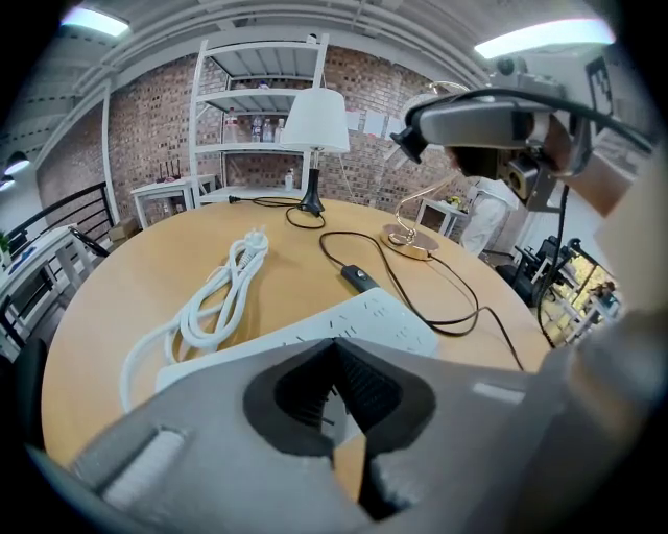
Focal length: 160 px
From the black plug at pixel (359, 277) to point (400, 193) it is 223.3 centimeters.
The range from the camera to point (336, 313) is 15.2 centimeters.
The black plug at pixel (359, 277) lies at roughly 21.6 centimeters from the camera.
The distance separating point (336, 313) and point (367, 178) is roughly 207.0 centimeters.
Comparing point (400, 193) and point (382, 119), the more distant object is point (400, 193).
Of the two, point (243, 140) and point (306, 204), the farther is point (243, 140).
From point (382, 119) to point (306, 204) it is 190.1 centimeters.
